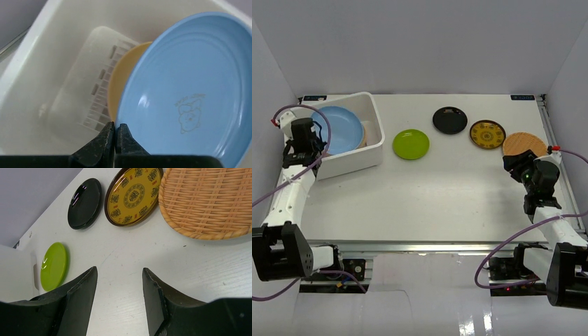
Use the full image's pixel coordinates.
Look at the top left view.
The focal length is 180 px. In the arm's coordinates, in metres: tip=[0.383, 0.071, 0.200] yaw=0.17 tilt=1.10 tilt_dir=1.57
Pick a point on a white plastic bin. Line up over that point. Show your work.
White plastic bin: pixel (29, 65)
Spot straight below the gripper: (91, 134)
Error right in the image ≈ -0.079 m
Error up in the image ≈ 0.058 m
Image right, in the arm's axes = (cos(yaw), sin(yaw)) = (cos(0.17), sin(0.17)) = (0.986, 0.169)
Image up, in the arm's axes = (-sin(yaw), cos(yaw)) = (-0.169, 0.986)
Move = error right * image right + error up * image up = -0.079 * (0.986, 0.169) + 0.058 * (-0.169, 0.986) = (-0.088, 0.044) m
New position = tip + move = (0.383, 0.071) + (-0.088, 0.044) = (0.295, 0.115) m
Length of the move = sqrt((-0.088)^2 + 0.044^2) = 0.098 m
Lined up before moving (within 0.02 m)? 0.098 >= 0.02, so no
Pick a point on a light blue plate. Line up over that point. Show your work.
Light blue plate: pixel (194, 88)
Spot straight below the gripper: (91, 134)
Error right in the image ≈ 0.082 m
Error up in the image ≈ 0.042 m
Image right, in the arm's axes = (cos(yaw), sin(yaw)) = (cos(0.17), sin(0.17)) = (0.986, 0.169)
Image up, in the arm's axes = (-sin(yaw), cos(yaw)) = (-0.169, 0.986)
Move = error right * image right + error up * image up = 0.082 * (0.986, 0.169) + 0.042 * (-0.169, 0.986) = (0.074, 0.055) m
New position = tip + move = (0.383, 0.071) + (0.074, 0.055) = (0.457, 0.126) m
Length of the move = sqrt(0.074^2 + 0.055^2) = 0.092 m
Lined up before moving (within 0.02 m)? 0.092 >= 0.02, so no
